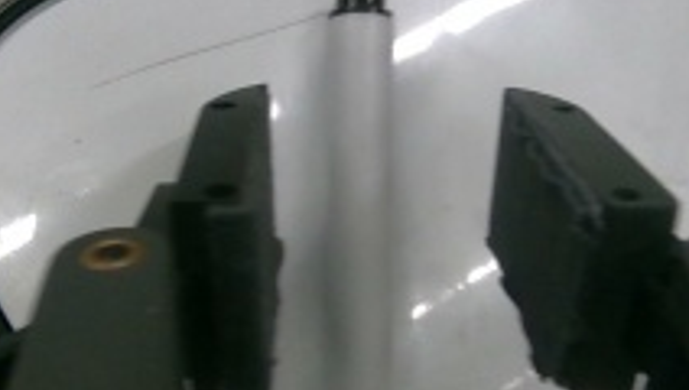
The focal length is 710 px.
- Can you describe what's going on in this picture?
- Two dark gripper fingers reach in from the bottom over a shiny, pale surface. A light grey rod-like object with a black end lies between them. Bright reflections show on the surface, along with a thin dark line near the top left.
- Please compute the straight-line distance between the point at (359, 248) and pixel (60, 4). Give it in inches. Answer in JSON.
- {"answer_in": 2.3}
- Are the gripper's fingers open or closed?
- The fingers are open, with a wide gap between them.
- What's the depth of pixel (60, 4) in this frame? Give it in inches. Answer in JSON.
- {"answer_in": 4.2}
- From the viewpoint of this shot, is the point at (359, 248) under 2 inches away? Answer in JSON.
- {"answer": false}
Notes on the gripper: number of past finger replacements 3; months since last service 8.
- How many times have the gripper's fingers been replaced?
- 3 times
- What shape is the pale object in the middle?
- A long, straight cylinder
